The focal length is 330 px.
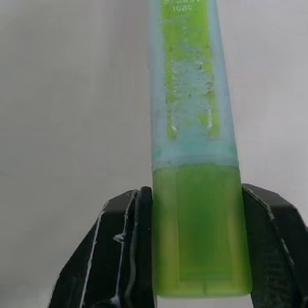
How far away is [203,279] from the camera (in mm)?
79

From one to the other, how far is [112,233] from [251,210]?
35mm

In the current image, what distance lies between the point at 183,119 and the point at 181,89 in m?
0.01

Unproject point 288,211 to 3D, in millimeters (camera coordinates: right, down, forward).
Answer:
(29, 13, 72)

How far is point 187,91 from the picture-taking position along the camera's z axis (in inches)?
3.93

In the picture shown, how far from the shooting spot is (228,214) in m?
0.09

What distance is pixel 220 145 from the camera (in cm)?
9.2

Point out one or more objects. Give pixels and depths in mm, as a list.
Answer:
- chunky light-green plastic highlighter (197,163): 90 mm

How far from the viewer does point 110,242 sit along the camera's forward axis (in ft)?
0.22

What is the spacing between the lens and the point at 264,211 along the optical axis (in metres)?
0.07

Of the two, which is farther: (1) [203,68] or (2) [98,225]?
(1) [203,68]

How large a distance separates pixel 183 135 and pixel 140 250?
0.124 ft

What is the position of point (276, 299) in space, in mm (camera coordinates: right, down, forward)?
(24, 29, 65)

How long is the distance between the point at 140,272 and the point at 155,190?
0.03 meters

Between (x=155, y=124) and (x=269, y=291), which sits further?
(x=155, y=124)

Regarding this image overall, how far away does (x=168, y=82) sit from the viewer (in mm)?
102

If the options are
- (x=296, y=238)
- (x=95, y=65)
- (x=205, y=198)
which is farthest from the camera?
(x=95, y=65)

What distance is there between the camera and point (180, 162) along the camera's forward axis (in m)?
0.09
